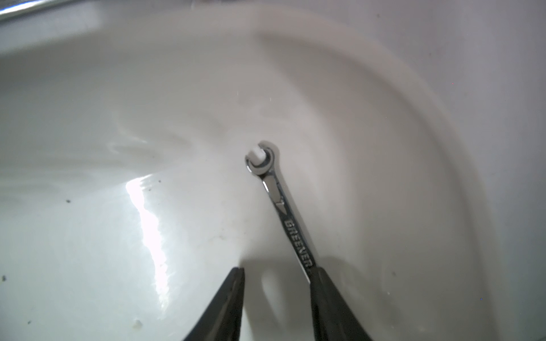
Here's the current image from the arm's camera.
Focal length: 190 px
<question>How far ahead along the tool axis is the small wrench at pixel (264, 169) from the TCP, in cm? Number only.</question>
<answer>2.3</answer>
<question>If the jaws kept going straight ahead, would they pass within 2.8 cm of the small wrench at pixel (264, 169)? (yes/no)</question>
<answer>No.</answer>
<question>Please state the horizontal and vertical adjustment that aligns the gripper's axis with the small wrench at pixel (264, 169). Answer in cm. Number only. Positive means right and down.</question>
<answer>[-0.4, -4.5]</answer>
